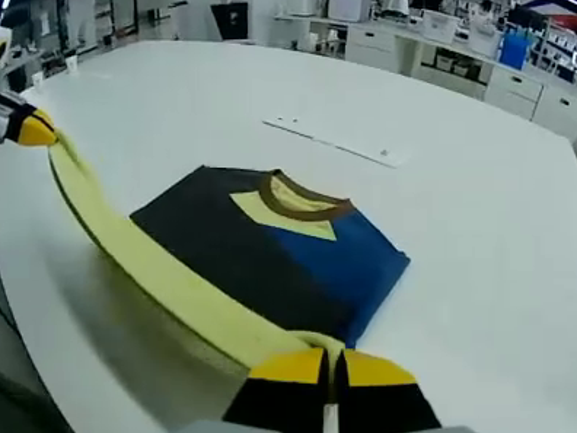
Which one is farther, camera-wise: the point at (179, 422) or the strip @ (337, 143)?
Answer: the strip @ (337, 143)
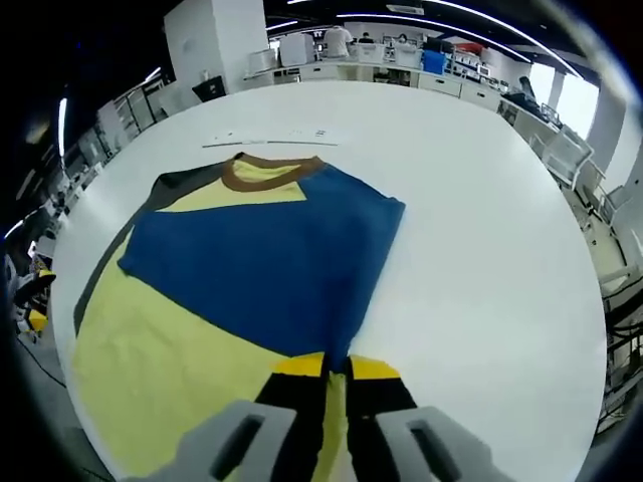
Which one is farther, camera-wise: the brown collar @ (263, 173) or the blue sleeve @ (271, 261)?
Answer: the brown collar
